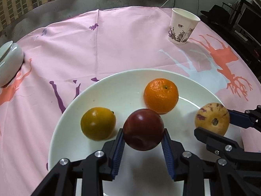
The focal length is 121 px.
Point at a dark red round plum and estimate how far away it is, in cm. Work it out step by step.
Position in the image: (143, 129)
Endpoints: (122, 129), (164, 129)
Apparent size = 164 - 122 = 42 px
Physical size: about 3.8 cm
Distance from the camera = focal length * physical size / apparent size = 121 * 3.8 / 42 = 10.9 cm
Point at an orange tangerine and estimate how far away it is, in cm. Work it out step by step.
Position in the image: (161, 96)
Endpoints: (145, 87), (176, 103)
Apparent size = sqrt((176 - 145)^2 + (103 - 87)^2) = 35 px
Physical size: about 4.5 cm
Distance from the camera = focal length * physical size / apparent size = 121 * 4.5 / 35 = 15.6 cm
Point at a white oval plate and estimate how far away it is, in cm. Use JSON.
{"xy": [63, 125], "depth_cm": 12.0}
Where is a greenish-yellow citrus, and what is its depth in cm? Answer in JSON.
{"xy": [97, 123], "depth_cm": 12.0}
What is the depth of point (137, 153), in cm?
14.0
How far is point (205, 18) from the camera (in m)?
0.861
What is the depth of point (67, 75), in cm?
19.5
